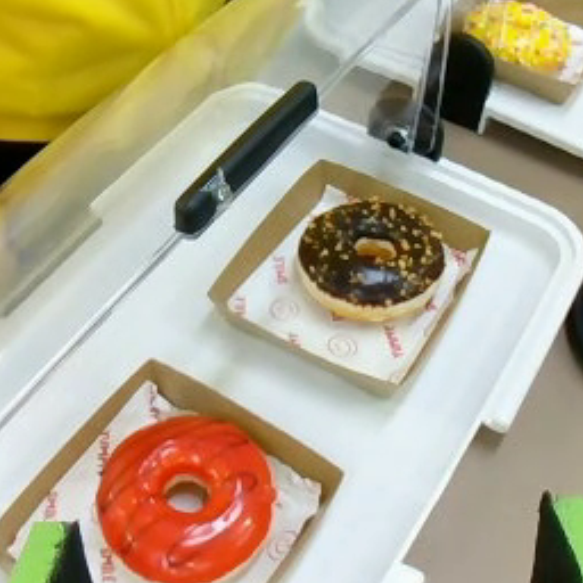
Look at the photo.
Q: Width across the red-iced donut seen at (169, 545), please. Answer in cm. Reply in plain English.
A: I'd put it at 8.9 centimeters.
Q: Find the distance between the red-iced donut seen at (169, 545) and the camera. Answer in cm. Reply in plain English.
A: 38.4 centimeters from the camera.
